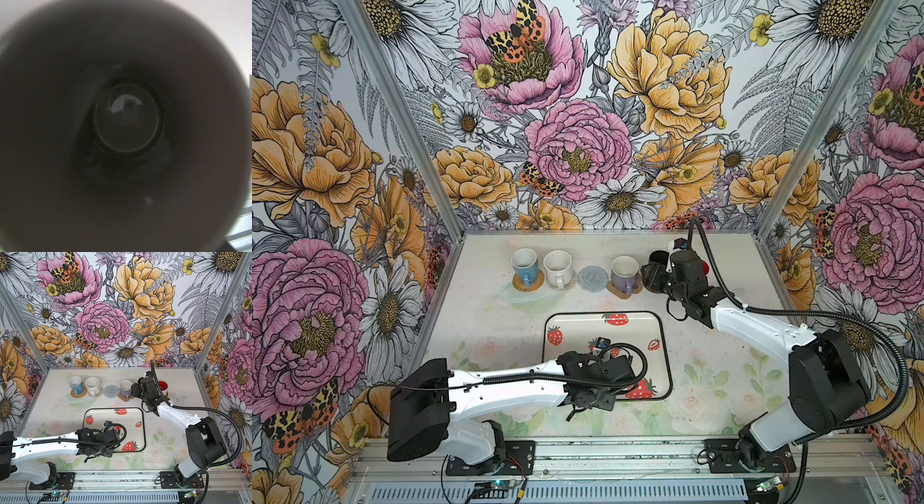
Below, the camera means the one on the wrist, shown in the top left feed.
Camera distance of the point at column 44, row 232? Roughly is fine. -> ~50 mm
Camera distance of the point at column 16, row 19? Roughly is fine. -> ~142 mm
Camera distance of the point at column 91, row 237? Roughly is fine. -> ~55 mm
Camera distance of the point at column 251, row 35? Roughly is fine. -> ~132 mm
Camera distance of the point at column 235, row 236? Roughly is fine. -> ~173 mm
